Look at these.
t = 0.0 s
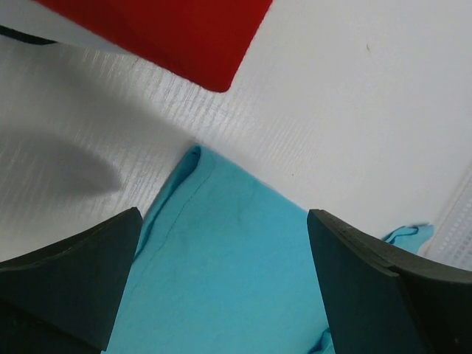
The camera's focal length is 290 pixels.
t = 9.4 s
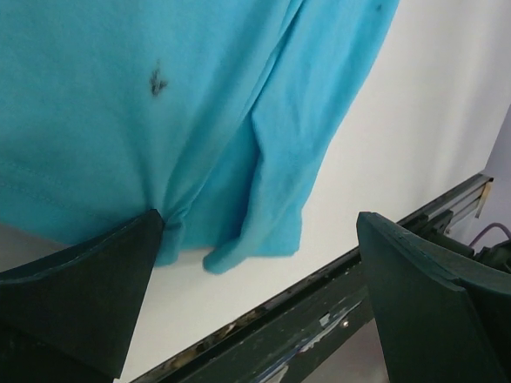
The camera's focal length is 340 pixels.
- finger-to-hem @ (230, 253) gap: 2.0 inches
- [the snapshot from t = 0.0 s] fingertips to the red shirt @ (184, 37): 3.8 inches
